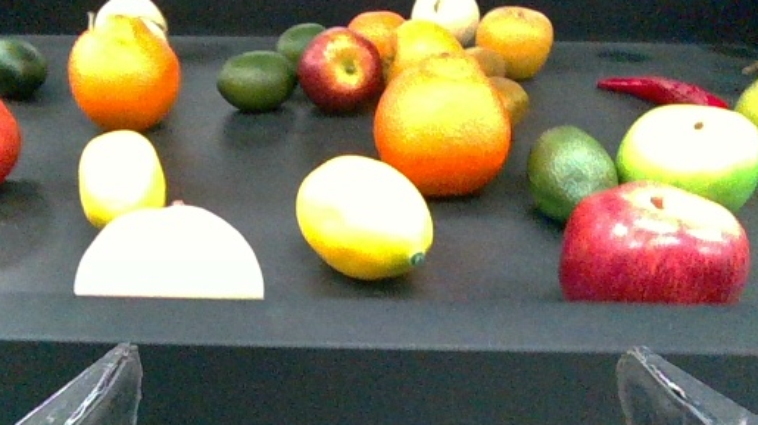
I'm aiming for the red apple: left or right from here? right
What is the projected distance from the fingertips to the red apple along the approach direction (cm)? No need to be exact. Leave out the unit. 14
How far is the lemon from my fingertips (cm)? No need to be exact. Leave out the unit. 21
